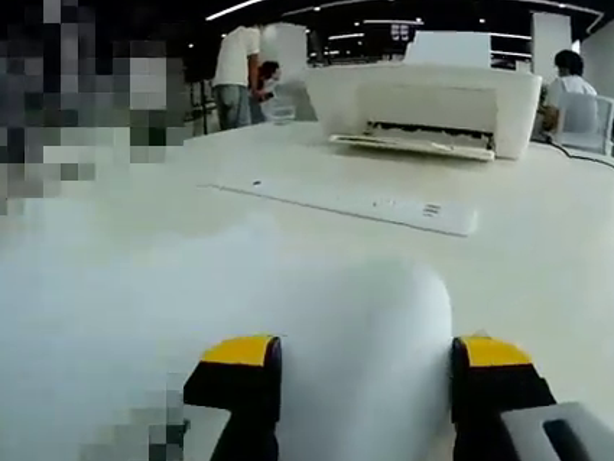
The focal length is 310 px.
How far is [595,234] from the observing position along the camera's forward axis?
0.561 ft

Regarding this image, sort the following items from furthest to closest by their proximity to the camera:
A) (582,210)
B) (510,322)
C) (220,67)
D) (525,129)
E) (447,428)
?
(220,67) → (525,129) → (582,210) → (510,322) → (447,428)

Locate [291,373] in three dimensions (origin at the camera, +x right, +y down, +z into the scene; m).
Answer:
(-0.008, 0.057, 0.112)

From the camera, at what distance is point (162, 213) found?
0.955 feet

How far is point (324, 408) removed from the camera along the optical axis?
0.095 metres

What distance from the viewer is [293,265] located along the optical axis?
0.626 ft

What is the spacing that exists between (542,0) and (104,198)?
5.616m

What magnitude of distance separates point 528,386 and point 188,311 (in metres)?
0.155

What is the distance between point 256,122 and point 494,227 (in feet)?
8.863

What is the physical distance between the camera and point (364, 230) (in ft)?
0.744

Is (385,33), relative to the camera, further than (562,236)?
Yes

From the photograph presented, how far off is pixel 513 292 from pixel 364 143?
376 mm

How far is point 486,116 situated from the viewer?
16.03 inches

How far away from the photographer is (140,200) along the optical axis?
336 mm

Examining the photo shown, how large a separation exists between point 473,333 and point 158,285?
0.590ft

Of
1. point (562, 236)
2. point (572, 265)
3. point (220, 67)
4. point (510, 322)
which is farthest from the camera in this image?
point (220, 67)

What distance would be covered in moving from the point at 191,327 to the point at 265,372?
2.85 inches

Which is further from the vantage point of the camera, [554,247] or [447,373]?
[554,247]

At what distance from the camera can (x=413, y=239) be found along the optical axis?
208mm

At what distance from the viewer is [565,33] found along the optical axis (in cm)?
277.2

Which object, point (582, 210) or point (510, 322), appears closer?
point (510, 322)

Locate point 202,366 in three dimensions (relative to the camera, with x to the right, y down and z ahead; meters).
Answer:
(-0.035, 0.044, 0.088)

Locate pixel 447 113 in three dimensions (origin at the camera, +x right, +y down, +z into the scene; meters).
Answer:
(0.234, -0.199, 0.450)
